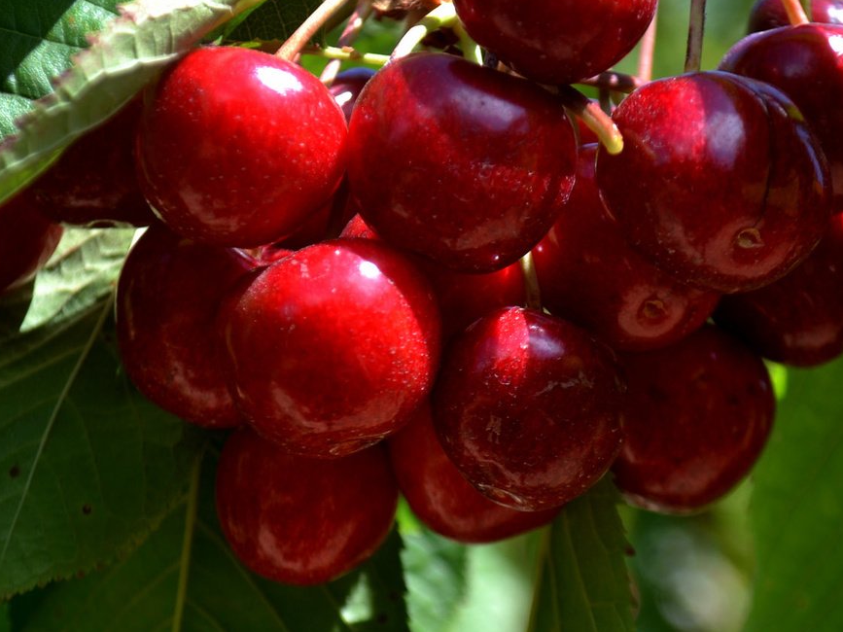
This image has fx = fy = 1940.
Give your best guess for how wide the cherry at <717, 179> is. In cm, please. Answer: 2.5 cm wide.
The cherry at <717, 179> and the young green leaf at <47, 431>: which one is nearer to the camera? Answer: Should be the cherry.
